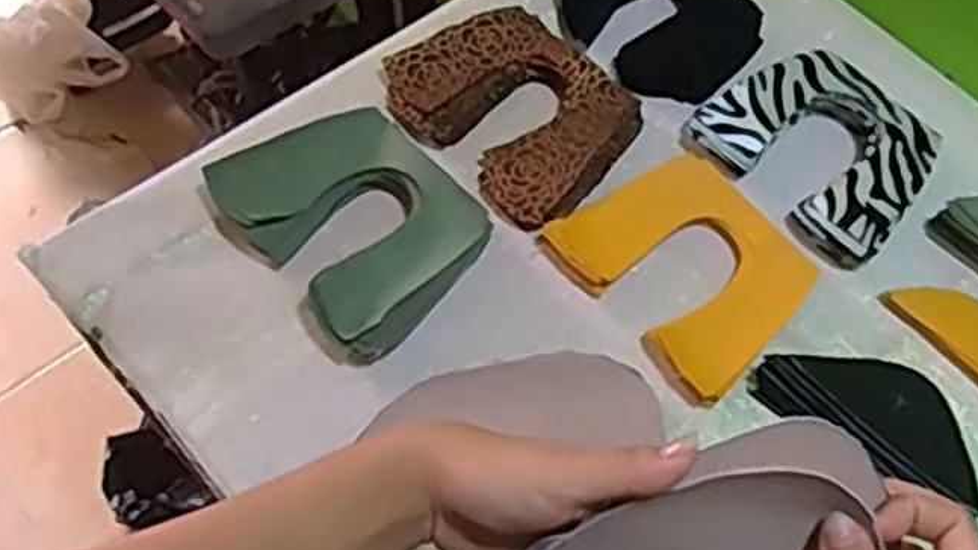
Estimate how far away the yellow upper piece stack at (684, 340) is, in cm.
67.2
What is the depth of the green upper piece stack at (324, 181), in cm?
66.3
